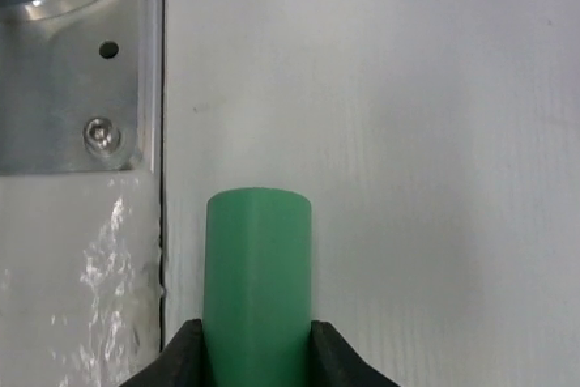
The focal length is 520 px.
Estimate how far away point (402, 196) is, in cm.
17.2
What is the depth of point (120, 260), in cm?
15.4
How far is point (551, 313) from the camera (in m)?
0.161
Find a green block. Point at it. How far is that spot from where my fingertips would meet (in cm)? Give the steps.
Where the fingertips would meet: pixel (260, 323), depth ≈ 14.9 cm
Green block: pixel (259, 228), depth ≈ 13.5 cm
Ahead = object depth − fingertip depth = 13.5 − 14.9 = -1.4 cm
Right of the fingertips ≈ 0.0 cm
Down from the fingertips ≈ -2.7 cm
Total distance = √(ahead² + right² + down²) = √((-1.4)² + 0.0² + (-2.7)²) = 3.0 cm
